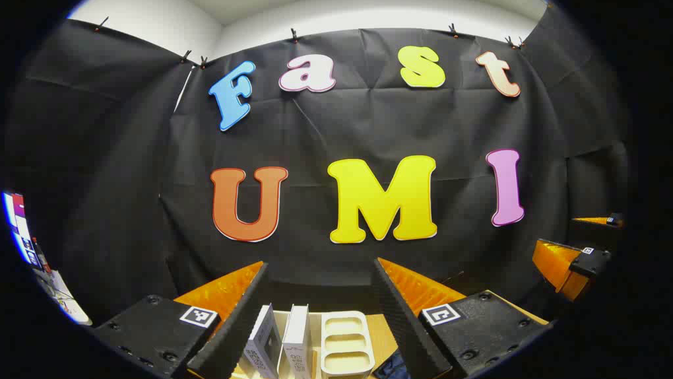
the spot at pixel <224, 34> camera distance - 112.8 cm.
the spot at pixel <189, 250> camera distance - 63.4 cm.
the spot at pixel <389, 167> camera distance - 61.5 cm.
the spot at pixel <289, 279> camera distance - 62.0 cm.
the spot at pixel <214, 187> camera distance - 65.5 cm.
